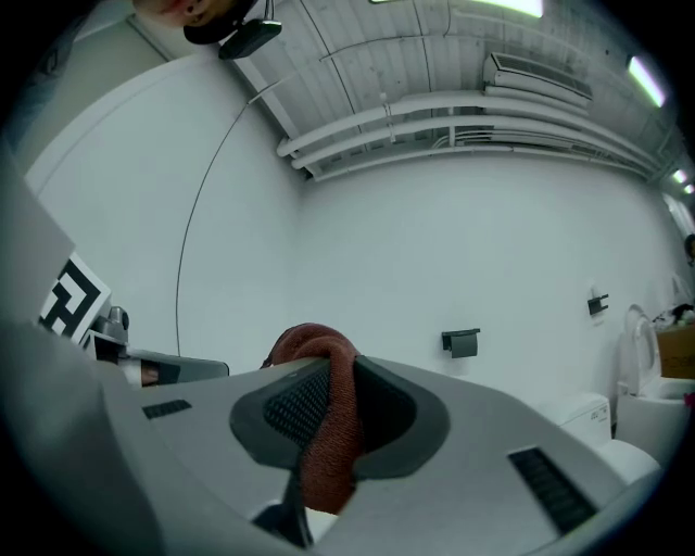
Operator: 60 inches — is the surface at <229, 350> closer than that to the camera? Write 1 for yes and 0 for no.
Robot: 1
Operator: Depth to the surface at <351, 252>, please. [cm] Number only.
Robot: 115.4
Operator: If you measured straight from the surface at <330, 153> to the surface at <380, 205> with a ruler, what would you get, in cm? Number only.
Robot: 65.8
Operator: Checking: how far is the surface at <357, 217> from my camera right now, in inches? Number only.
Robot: 48.5
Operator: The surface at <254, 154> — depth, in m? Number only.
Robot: 0.970
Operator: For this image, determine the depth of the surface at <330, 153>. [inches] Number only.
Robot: 48.1
